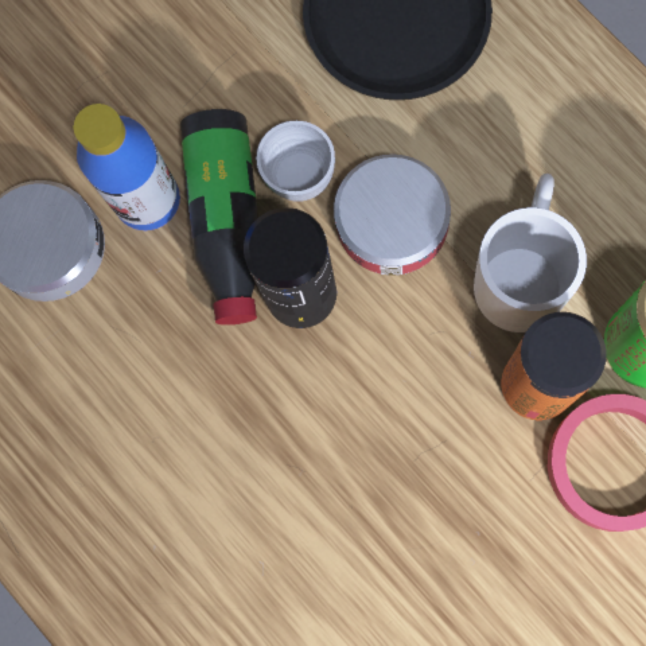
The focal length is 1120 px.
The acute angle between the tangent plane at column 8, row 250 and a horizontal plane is 0°.
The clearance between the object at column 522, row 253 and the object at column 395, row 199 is 3.0 cm.
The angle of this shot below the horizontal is 78°.
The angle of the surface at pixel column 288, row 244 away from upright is 90°.
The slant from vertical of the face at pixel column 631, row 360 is 0°.
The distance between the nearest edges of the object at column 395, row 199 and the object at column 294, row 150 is 0.9 cm.
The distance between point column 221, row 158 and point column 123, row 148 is 9.6 cm.
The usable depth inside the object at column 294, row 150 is 3.9 cm.
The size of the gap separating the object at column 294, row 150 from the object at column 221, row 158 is 0.6 cm.
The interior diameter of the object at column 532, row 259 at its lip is 6.2 cm.
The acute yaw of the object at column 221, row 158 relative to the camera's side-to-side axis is 83°.
